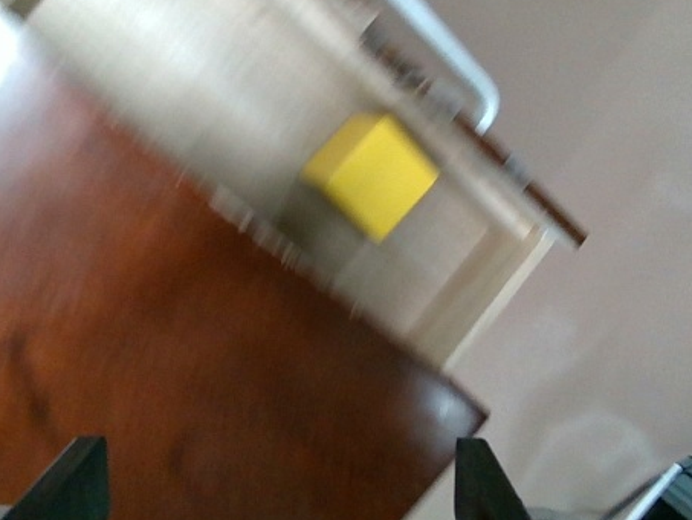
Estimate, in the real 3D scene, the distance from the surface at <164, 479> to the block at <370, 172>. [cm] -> 19.0 centimeters
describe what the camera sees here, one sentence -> A tilted, blurry view of an open wooden drawer with a yellow block inside, next to a glossy reddish-brown wooden top.
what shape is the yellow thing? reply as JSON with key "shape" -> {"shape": "block, roughly a cube"}
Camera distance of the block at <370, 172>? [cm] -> 32.9 centimeters
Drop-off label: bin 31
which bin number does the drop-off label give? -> bin 31
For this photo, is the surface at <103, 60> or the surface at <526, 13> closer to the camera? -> The surface at <103, 60>
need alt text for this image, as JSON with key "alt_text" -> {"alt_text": "Yellow block in an open drawer beneath a reddish-brown wooden surface, seen from a gripper camera"}
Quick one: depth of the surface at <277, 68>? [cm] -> 34.0 centimeters
